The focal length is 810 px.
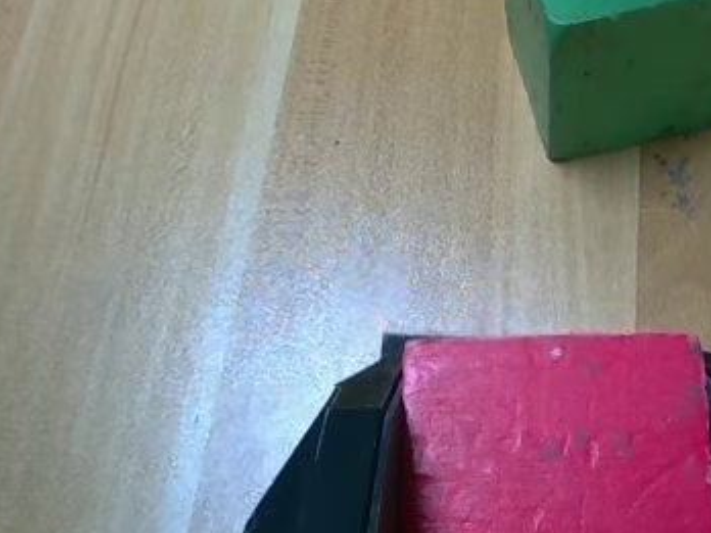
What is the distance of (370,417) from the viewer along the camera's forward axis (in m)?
0.099

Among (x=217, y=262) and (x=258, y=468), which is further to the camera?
(x=217, y=262)

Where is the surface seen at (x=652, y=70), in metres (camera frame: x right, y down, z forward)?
(0.056, -0.037, 0.149)

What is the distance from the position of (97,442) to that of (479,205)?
9.0cm

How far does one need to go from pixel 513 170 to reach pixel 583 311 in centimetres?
3.6

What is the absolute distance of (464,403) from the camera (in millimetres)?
105

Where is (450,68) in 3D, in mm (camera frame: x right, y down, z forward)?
(22, -45, 187)

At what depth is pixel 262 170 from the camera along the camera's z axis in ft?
0.602

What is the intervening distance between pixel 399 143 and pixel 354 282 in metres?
0.034

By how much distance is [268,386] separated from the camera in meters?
0.160

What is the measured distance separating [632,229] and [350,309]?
0.195 feet

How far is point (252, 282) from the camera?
17.1 cm

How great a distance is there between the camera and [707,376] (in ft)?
0.331

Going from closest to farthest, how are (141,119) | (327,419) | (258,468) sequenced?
(327,419) → (258,468) → (141,119)

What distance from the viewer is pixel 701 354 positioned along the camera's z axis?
102 millimetres

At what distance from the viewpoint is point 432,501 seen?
0.100 m

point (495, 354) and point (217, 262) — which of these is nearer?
point (495, 354)
